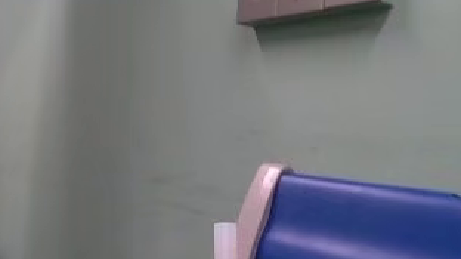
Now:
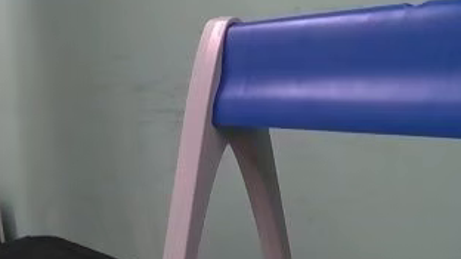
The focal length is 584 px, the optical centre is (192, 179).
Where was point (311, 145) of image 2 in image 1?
out of view
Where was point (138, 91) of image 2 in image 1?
[156, 182]
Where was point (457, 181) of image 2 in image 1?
out of view
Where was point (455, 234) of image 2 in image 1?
out of view
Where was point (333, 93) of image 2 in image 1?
out of view
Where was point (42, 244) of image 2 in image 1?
out of view
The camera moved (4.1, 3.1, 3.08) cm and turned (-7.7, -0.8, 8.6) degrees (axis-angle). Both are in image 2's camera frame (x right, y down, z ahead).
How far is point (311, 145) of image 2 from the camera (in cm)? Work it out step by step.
Same point in image 1: out of view, so can't triangulate
Depth by eye ≈ 83.0 cm
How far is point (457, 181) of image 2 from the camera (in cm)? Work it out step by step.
Same point in image 1: out of view, so can't triangulate
Depth by eye ≈ 67.5 cm
